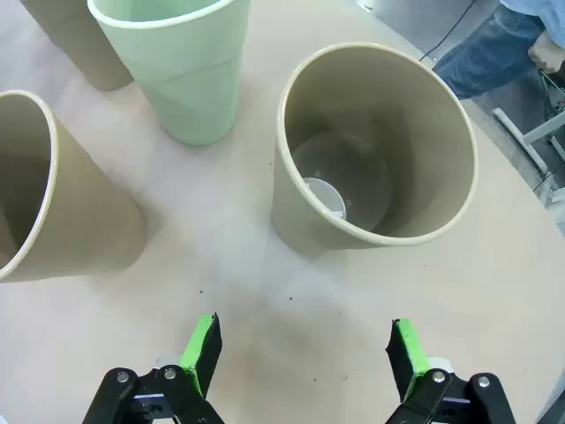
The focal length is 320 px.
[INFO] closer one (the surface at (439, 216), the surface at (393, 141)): surface at (439, 216)
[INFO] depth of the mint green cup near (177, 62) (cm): 14
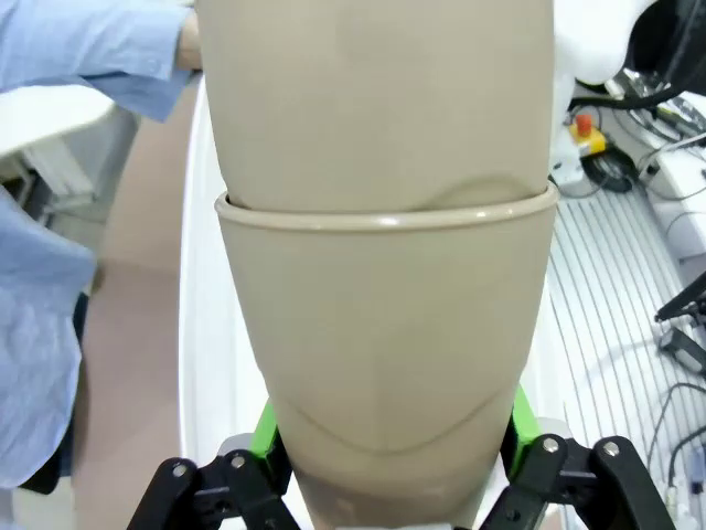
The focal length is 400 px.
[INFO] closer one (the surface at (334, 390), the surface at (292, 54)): surface at (292, 54)
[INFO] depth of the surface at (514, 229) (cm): 6
